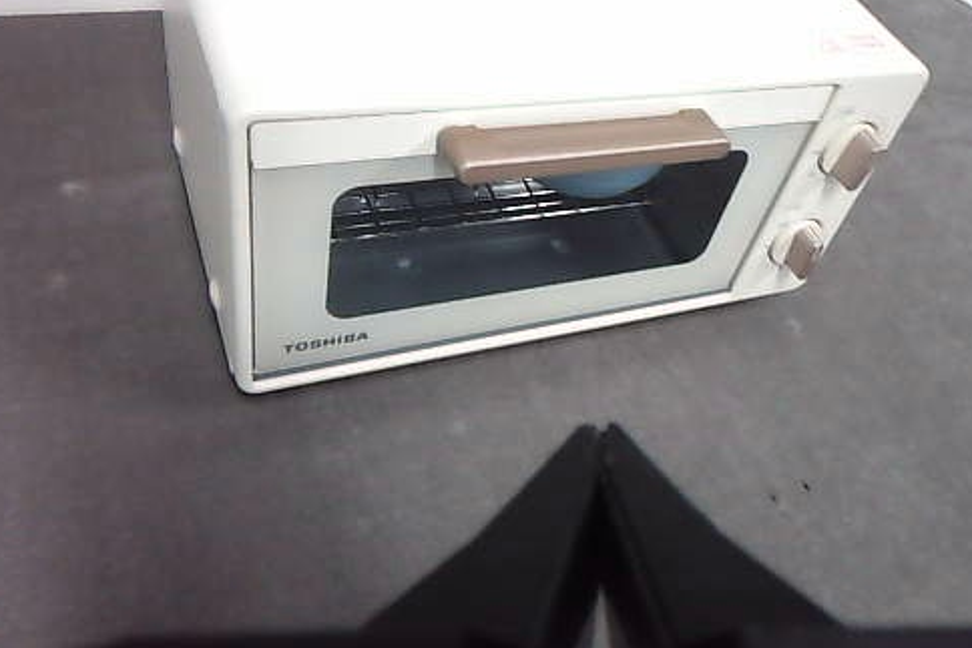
Q: How much does the wrist need to advance for the fingertips to be even with the toaster oven?
A. 417 mm
B. 167 mm
C. 264 mm
A: C. 264 mm
Q: Would a 100 mm advance of the TCP along its approach vector fall short of the beige handle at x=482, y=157?
A. Yes
B. No
A: A. Yes
Q: How far left or right should I steer the arm to line up with the beige handle?
A. left: 46 mm
B. right: 46 mm
A: A. left: 46 mm
Q: If you want to line up with the toaster oven, is it a left or a right move?
A. left
B. right
A: A. left
